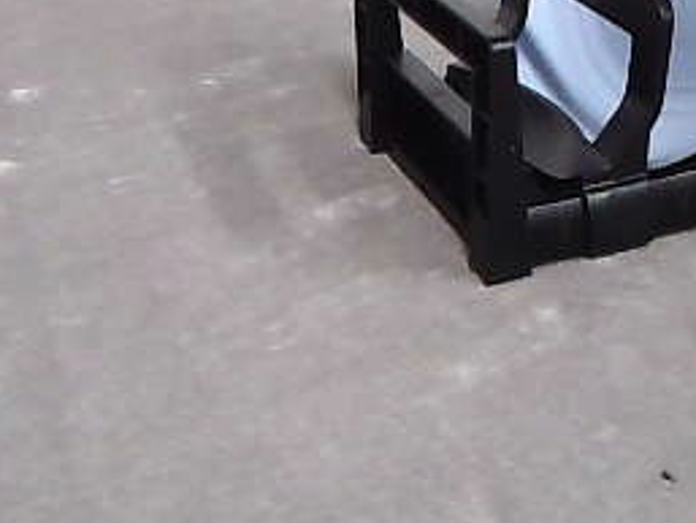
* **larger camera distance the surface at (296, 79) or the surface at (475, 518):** The surface at (296, 79).
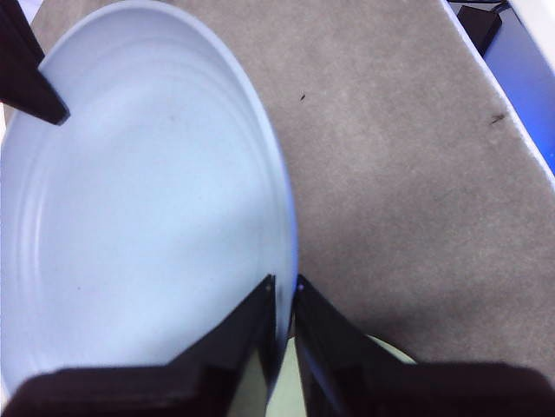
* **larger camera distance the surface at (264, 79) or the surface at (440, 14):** The surface at (264, 79).
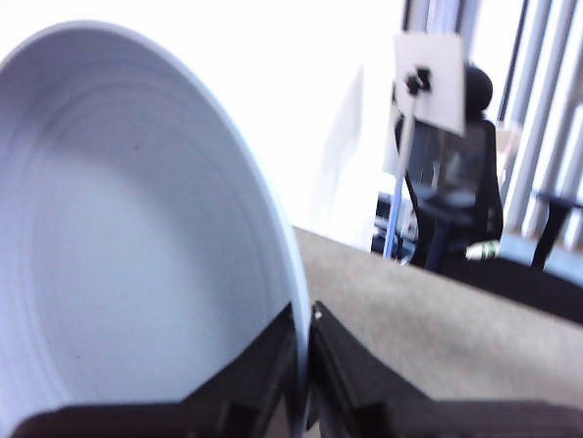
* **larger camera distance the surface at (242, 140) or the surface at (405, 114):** The surface at (405, 114).
